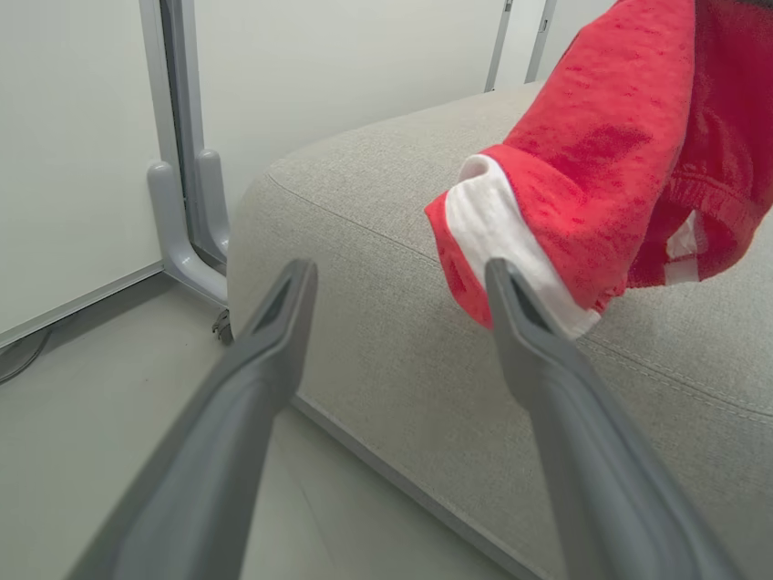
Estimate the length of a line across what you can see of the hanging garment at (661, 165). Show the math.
True size: about 11.5 cm
Edge pixels: (553, 71), (750, 243)
Size in the image = sqrt((750 - 553)^2 + (243 - 71)^2) = 262 px
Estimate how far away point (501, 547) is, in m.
0.376
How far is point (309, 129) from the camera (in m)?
0.878
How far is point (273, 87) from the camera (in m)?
0.761
